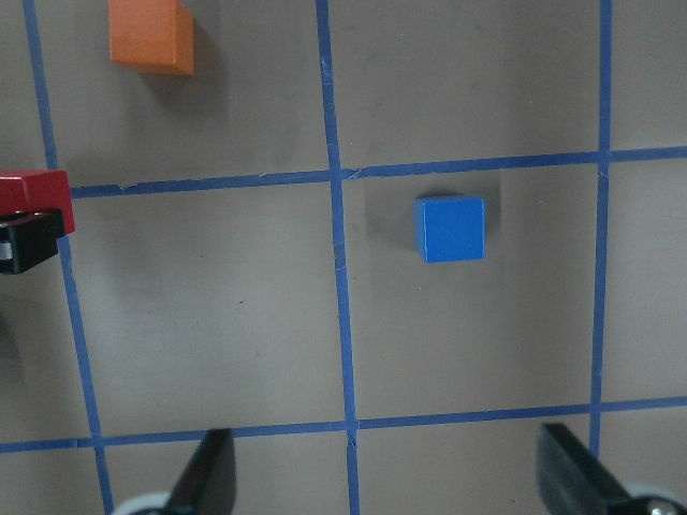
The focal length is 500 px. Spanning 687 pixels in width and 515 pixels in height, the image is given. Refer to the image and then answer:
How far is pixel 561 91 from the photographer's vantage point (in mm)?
427

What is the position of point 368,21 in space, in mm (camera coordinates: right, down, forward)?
(19, -196, 415)

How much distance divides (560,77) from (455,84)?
0.090 meters

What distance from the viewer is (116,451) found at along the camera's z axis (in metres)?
0.483

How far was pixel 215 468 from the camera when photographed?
125mm

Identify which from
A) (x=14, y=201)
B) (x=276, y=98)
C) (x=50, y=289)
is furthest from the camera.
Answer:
(x=50, y=289)

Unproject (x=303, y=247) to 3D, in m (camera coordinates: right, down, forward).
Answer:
(-0.038, -0.009, 0.449)

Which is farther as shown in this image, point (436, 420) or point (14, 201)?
point (436, 420)

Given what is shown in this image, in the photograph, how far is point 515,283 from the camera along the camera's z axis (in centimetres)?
45.7

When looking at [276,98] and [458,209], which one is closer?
[458,209]

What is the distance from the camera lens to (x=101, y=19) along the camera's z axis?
41.3 cm

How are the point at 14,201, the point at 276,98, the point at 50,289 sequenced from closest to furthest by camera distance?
the point at 14,201, the point at 276,98, the point at 50,289

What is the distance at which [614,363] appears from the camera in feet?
1.548

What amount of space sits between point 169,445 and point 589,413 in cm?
40.7

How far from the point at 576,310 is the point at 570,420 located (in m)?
0.110

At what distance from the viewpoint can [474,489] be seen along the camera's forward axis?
0.494m

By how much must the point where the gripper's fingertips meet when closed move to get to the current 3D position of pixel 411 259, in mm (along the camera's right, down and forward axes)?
(48, -56, 292)

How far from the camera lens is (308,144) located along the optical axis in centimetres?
43.3

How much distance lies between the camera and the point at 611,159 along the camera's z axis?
43.8 cm

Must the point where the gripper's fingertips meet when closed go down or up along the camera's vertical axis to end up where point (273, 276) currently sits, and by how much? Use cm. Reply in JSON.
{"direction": "up", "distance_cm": 4.1}

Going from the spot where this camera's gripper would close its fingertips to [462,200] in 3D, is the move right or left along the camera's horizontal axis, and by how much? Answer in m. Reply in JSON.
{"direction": "right", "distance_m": 0.080}

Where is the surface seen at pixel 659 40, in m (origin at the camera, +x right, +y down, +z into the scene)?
(0.266, -0.185, 0.420)

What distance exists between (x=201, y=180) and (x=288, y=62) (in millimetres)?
125

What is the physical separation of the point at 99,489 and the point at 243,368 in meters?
0.194

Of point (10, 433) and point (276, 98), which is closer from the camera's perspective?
point (276, 98)

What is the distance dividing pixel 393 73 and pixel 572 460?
0.365 m

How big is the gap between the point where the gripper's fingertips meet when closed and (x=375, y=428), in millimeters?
339
